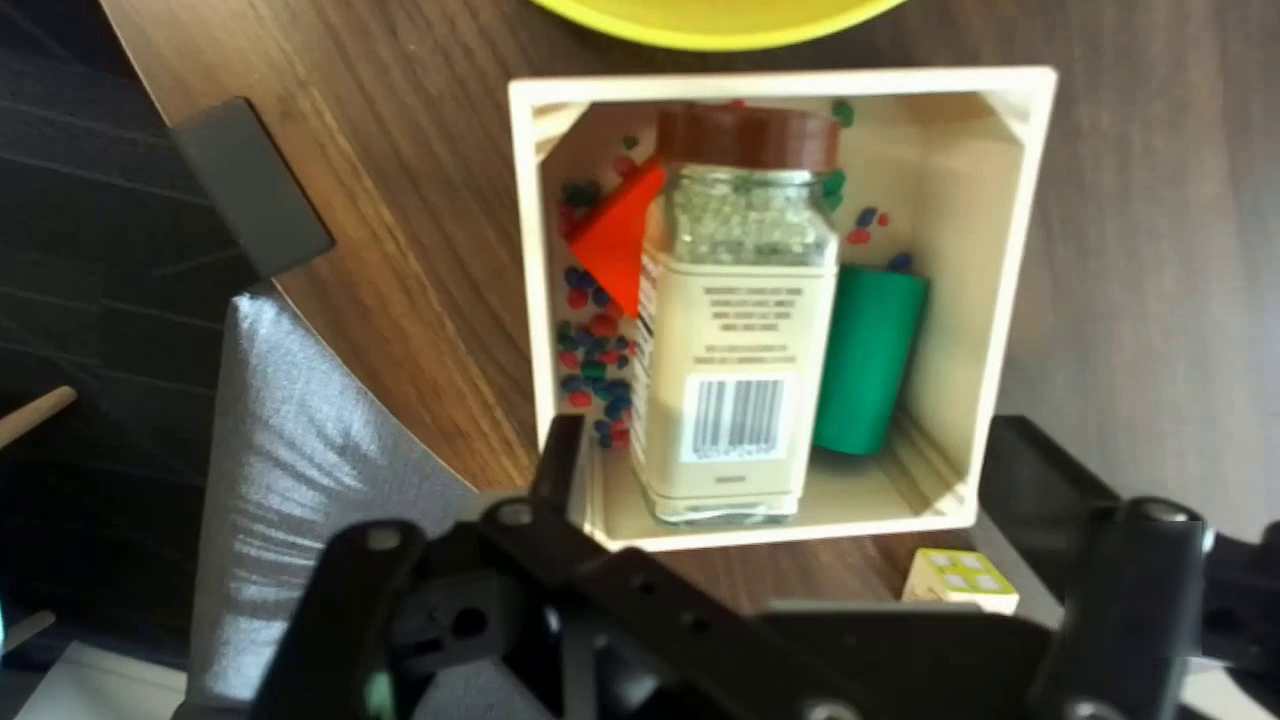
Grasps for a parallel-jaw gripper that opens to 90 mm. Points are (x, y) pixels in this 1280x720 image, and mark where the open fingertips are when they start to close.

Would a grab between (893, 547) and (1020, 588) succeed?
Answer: Yes

